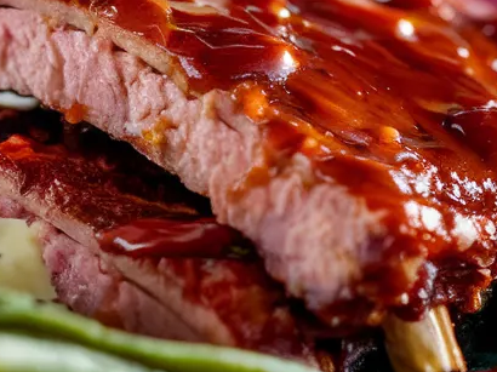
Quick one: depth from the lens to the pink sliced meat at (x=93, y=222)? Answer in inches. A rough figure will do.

17

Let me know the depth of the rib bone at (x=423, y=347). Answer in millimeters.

411

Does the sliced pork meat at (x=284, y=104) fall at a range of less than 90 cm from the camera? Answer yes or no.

Yes.

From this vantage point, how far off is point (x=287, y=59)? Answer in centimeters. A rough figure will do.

44

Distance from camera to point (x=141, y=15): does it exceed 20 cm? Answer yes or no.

Yes.

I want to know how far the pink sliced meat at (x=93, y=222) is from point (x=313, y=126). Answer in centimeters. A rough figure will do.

4

